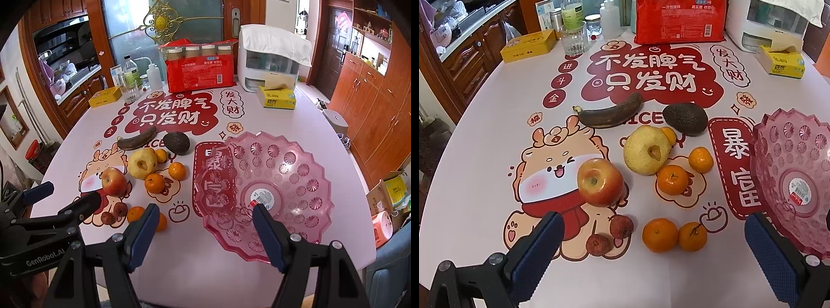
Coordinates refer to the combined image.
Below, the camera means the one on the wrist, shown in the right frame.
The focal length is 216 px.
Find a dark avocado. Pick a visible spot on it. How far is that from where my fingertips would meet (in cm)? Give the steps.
Where the fingertips would meet: pixel (651, 208), depth ≈ 13.1 cm
Dark avocado: pixel (684, 119), depth ≈ 35.4 cm
Forward = object depth − fingertip depth = 35.4 − 13.1 = 22.3 cm
Right of the fingertips ≈ 5.5 cm
Down from the fingertips ≈ -9.0 cm
Total distance = √(forward² + right² + down²) = √(22.3² + 5.5² + (-9.0)²) = 24.7 cm
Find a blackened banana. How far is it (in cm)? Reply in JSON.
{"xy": [611, 115], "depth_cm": 37.4}
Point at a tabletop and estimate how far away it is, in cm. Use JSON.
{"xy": [478, 132], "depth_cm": 38.3}
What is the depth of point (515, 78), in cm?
49.9
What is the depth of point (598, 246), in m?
0.246
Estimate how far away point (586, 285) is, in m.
0.236
